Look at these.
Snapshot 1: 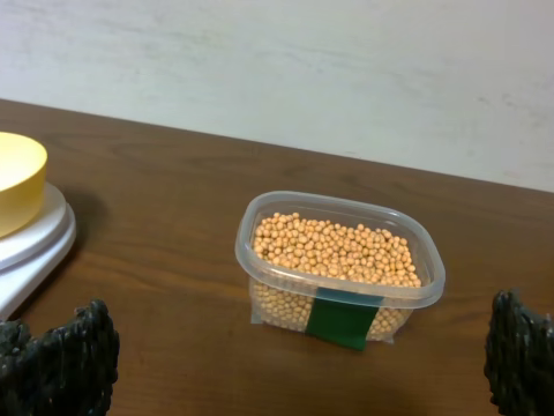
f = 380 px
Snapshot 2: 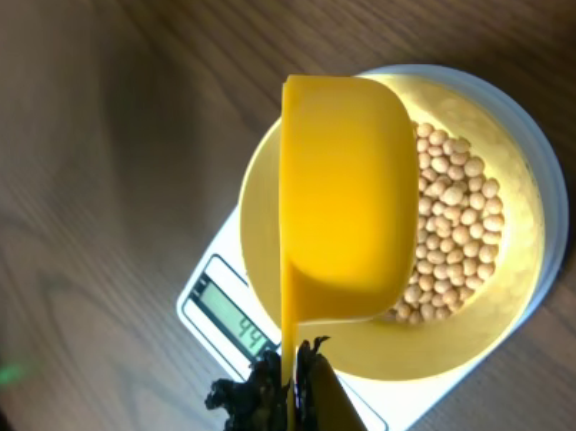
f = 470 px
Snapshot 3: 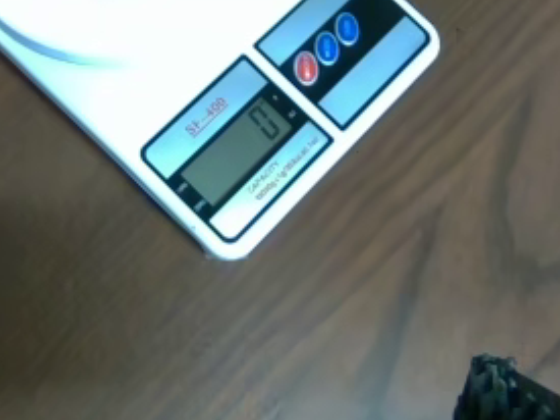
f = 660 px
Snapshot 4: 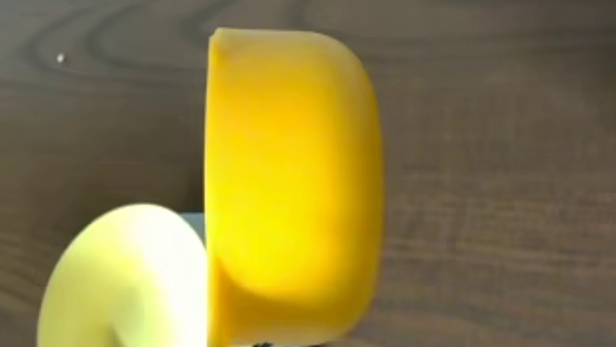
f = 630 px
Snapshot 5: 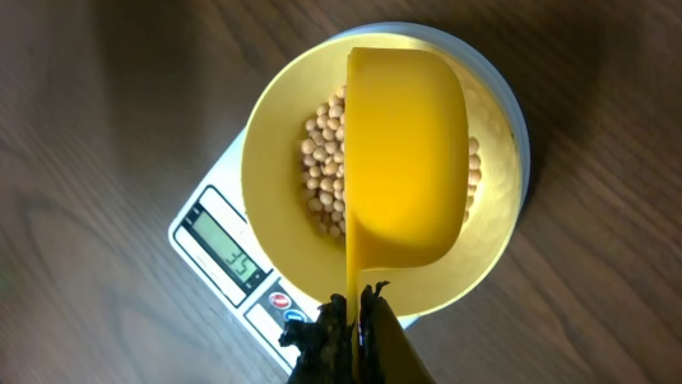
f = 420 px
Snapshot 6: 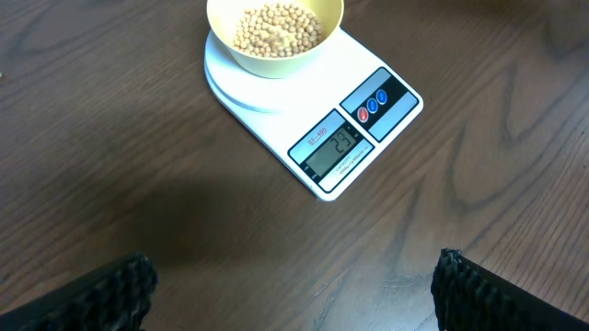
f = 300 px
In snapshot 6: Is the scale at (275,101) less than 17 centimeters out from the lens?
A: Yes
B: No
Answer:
B: No
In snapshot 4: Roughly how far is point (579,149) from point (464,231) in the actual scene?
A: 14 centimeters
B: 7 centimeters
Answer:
B: 7 centimeters
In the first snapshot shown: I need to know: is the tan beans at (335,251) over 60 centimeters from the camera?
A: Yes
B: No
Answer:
B: No
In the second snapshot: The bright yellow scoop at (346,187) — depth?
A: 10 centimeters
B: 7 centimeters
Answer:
A: 10 centimeters
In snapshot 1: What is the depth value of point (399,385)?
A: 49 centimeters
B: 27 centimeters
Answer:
B: 27 centimeters
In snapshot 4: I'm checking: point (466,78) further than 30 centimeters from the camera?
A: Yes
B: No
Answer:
A: Yes
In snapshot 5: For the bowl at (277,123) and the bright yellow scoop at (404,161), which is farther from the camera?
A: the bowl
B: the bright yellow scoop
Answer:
A: the bowl
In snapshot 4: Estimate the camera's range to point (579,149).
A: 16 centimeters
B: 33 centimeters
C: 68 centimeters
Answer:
B: 33 centimeters
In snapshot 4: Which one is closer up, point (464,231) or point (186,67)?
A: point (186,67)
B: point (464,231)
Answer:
B: point (464,231)
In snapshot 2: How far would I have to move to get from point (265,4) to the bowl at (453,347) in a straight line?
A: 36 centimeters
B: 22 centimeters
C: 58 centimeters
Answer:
B: 22 centimeters
